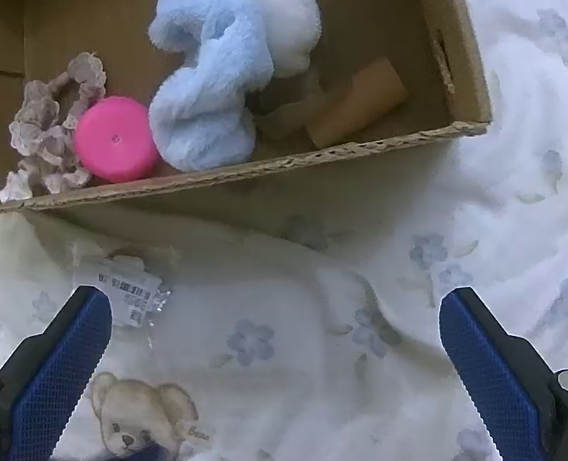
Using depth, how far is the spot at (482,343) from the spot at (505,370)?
1.1 cm
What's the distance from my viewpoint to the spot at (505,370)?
7.7 cm
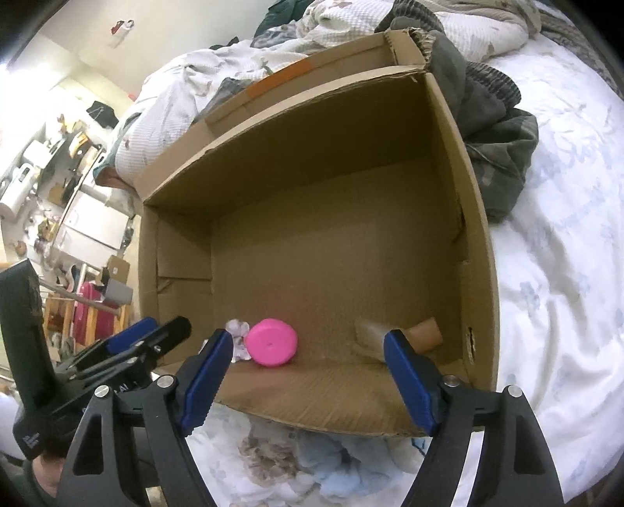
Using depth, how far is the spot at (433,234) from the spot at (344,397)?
13.9 cm
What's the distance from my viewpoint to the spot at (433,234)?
17.3 cm
